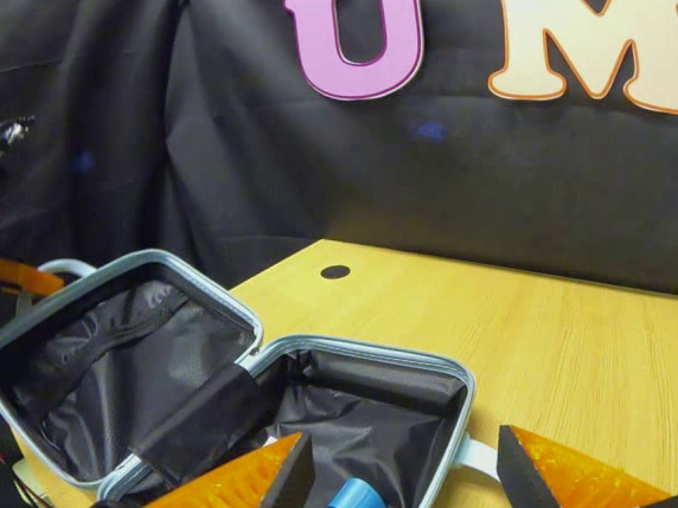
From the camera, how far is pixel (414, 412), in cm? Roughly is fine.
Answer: 35 cm
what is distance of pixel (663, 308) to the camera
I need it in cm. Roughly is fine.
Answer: 46 cm
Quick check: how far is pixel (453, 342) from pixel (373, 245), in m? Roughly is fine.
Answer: 0.36 m
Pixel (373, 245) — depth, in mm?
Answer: 791 mm
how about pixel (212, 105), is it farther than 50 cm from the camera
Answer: yes
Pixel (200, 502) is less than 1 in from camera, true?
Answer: no
